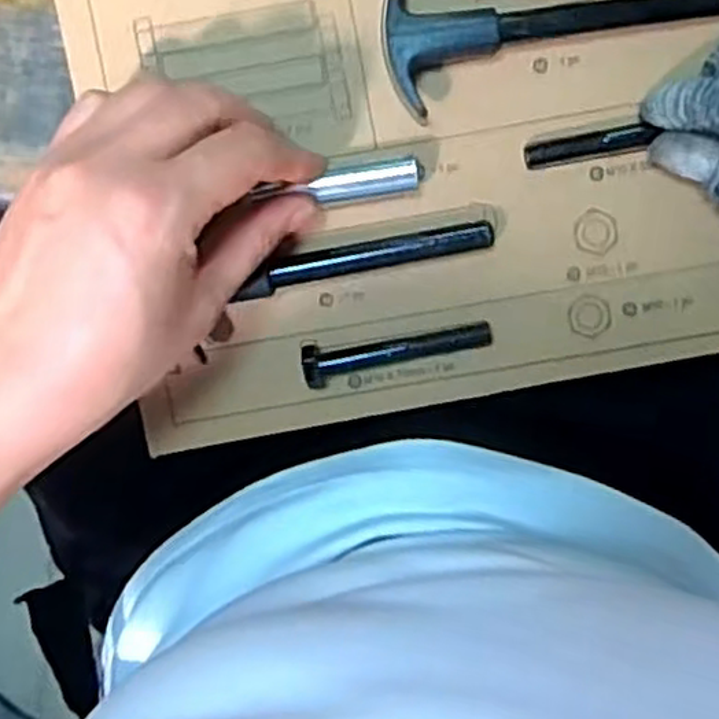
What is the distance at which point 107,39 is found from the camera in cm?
34.9

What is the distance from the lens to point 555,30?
339 millimetres

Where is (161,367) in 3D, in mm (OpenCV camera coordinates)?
(-65, 1, 303)

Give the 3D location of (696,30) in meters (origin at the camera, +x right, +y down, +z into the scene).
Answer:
(0.130, -0.127, 0.329)

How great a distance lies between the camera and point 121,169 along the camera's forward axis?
0.283 metres

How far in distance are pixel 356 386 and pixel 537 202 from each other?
0.105m

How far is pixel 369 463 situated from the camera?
411 mm

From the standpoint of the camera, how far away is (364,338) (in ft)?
1.207

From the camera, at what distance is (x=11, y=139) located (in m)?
0.365

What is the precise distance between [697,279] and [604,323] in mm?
41

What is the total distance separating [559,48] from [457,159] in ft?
0.194

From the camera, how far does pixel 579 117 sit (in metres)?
0.342

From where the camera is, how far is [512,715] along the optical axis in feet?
0.789

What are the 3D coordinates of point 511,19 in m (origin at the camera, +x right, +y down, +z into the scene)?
(0.060, -0.134, 0.338)

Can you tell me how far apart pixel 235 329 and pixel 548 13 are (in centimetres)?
17.8

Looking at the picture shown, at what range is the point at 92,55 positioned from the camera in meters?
0.350
